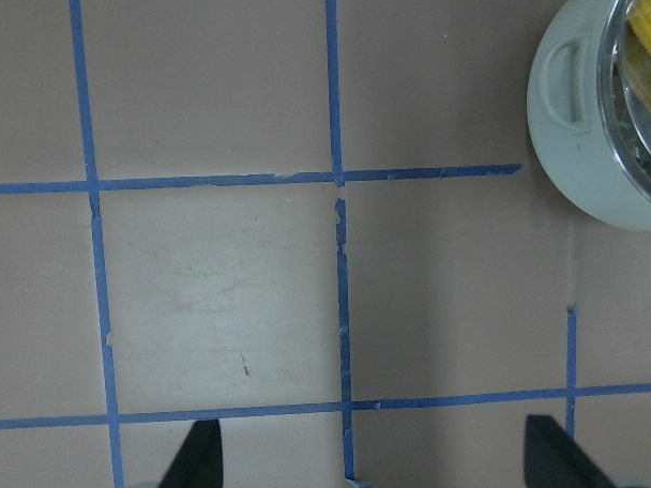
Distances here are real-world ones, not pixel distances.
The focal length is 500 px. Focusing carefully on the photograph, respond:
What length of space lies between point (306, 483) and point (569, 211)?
39.4cm

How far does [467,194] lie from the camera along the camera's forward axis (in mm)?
499

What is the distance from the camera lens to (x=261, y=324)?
50.5 cm

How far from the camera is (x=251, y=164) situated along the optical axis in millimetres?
488

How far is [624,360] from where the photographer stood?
0.52m

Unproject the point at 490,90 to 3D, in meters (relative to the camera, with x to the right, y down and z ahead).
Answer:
(0.163, -0.151, 0.489)

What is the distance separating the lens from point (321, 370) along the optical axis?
0.51 m

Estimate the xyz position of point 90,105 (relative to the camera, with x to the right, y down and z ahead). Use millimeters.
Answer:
(-224, -132, 478)

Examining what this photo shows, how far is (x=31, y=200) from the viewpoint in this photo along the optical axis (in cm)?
48.5

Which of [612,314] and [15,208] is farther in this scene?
[612,314]

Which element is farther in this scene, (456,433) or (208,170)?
(456,433)

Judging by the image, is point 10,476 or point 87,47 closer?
point 87,47

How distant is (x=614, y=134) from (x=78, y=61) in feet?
1.54

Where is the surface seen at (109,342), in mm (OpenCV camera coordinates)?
(-218, 100, 502)

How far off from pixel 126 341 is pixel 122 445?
111mm

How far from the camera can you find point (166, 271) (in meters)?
0.50

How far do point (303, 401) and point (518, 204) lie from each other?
299 mm

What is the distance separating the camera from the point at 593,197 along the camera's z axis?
0.43m

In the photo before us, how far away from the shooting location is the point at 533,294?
0.51 m

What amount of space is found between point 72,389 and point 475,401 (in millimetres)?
418

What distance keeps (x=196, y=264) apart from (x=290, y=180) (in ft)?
0.41
